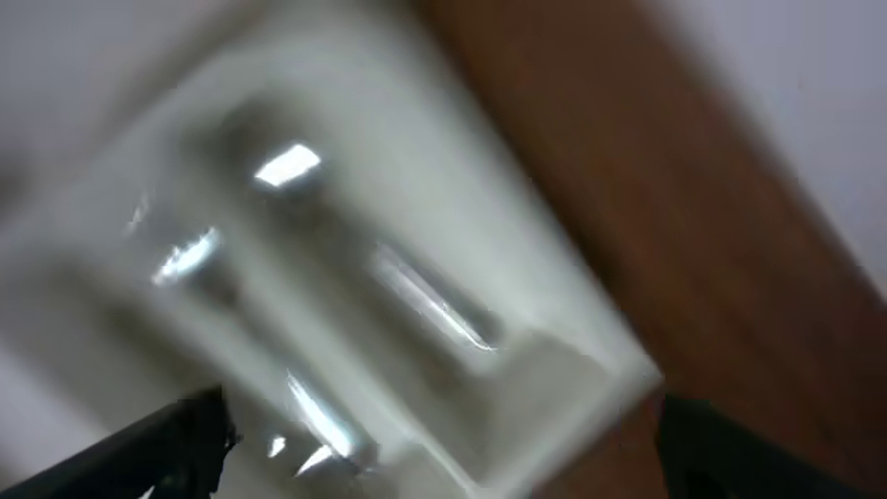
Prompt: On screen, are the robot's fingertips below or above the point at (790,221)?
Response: Below.

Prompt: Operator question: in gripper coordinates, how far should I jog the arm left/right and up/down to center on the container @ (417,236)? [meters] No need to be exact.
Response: Left 0.01 m, down 0.03 m.

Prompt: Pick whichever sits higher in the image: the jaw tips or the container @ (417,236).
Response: The container @ (417,236).

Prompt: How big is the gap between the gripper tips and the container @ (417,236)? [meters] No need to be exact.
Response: Approx. 0.18 m.

